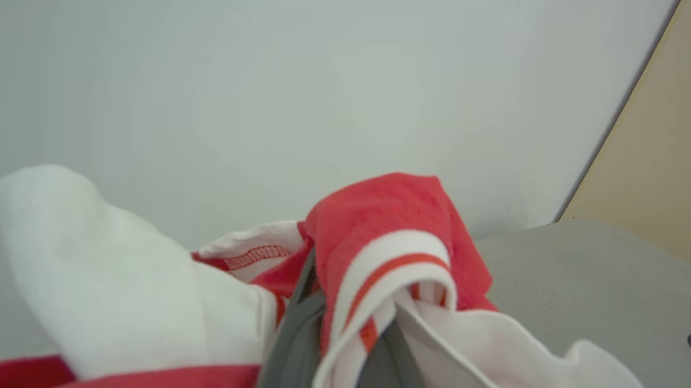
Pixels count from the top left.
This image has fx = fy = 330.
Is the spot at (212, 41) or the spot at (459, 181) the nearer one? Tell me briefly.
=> The spot at (212, 41).
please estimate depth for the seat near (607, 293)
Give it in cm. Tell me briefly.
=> 65 cm.
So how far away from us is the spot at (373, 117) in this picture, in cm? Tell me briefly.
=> Depth: 73 cm.
